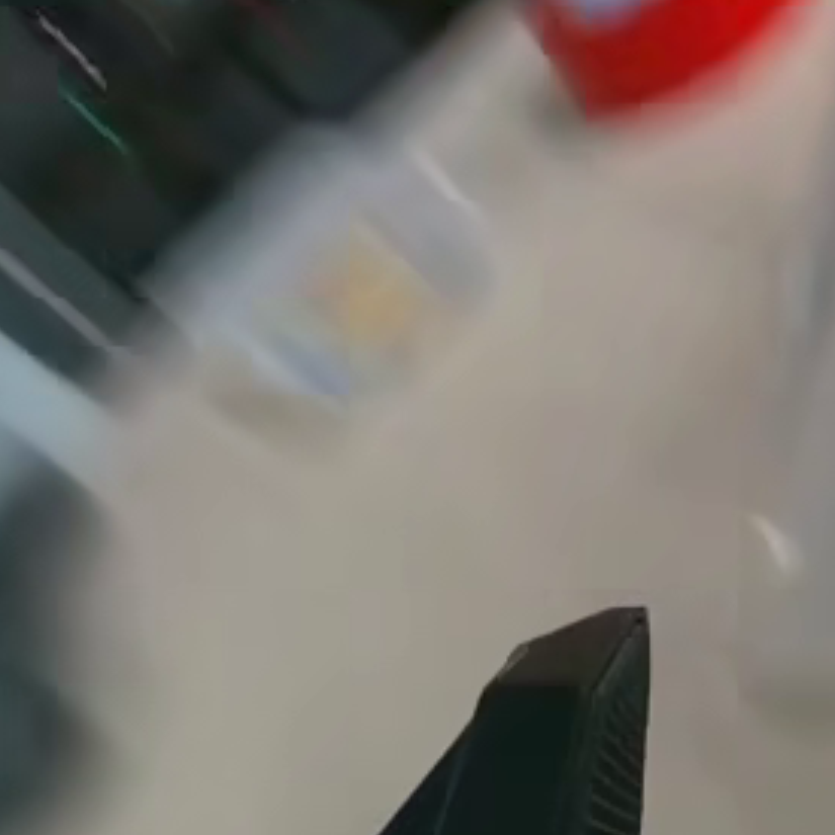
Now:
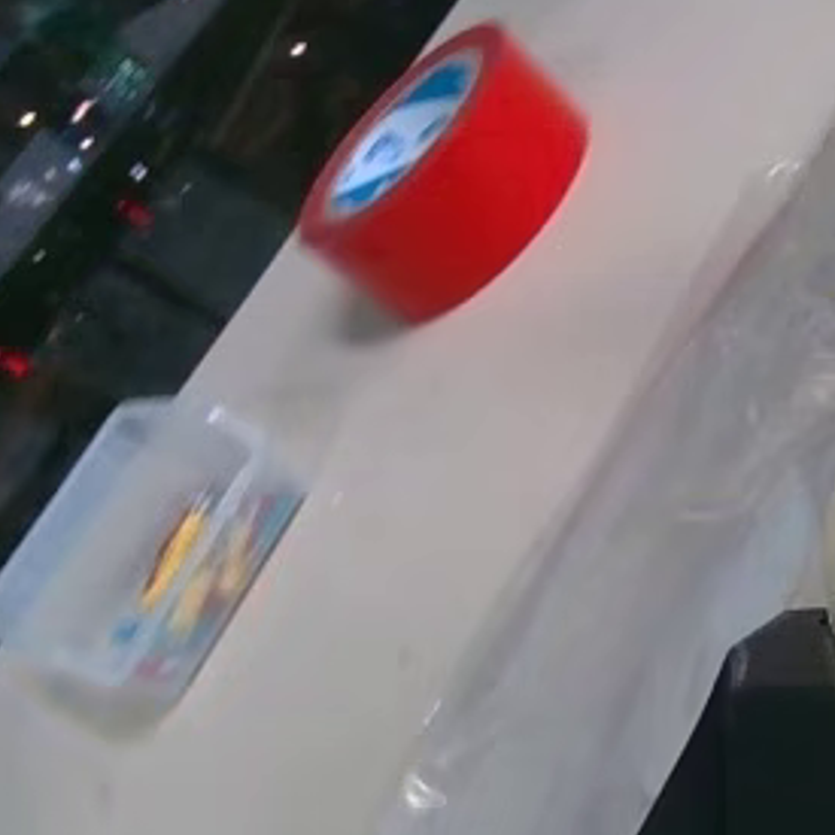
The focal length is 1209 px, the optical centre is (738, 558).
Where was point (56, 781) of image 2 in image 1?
[224, 483]
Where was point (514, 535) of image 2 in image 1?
[710, 323]
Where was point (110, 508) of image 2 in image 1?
[302, 249]
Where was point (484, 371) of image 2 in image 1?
[688, 179]
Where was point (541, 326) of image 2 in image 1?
[751, 145]
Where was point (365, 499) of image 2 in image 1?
[557, 276]
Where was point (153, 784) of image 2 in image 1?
[325, 495]
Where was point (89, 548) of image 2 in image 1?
[276, 282]
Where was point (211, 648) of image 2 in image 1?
[390, 386]
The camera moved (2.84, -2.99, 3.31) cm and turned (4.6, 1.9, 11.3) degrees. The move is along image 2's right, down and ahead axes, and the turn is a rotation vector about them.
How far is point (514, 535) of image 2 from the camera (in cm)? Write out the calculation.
In image 1: (710, 323)
Lens distortion: small
With the camera's turn undone = (710, 323) rotated by (-4.6, -1.9, -11.3) degrees = (635, 435)
Disparity in x = 635 - 514 = 121 px
Pixels from centre = 635 - 738 = -103 px
Depth = (focal length * move right - pixels from centre * move ahead) / disparity = (1209 * 2.84 - (-103) * 3.31) / 121 = (3433.56 - (-340.93)) / 121 = 3774.49 / 121 = 31.2 cm
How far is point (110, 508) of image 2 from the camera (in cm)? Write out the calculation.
In image 1: (302, 249)
Lens distortion: small
With the camera's turn undone = (302, 249) rotated by (-4.6, -1.9, -11.3) degrees = (220, 441)
Disparity in x = 220 - 110 = 110 px
Pixels from centre = 220 - 738 = -518 px
Depth = (focal length * move right - pixels from centre * move ahead) / disparity = (1209 * 2.84 - (-518) * 3.31) / 110 = (3433.56 - (-1714.58)) / 110 = 5148.14 / 110 = 46.8 cm
